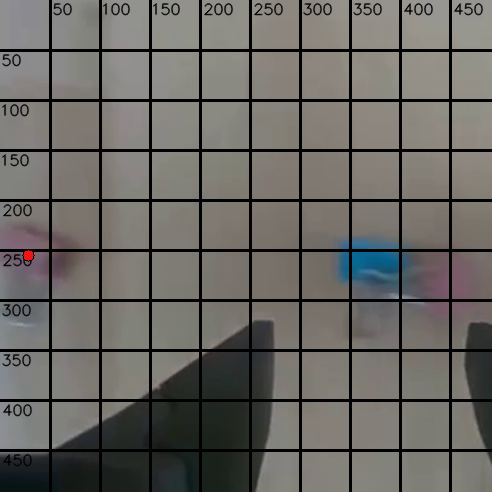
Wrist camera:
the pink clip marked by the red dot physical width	1.8 cm
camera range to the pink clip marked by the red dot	12.7 cm
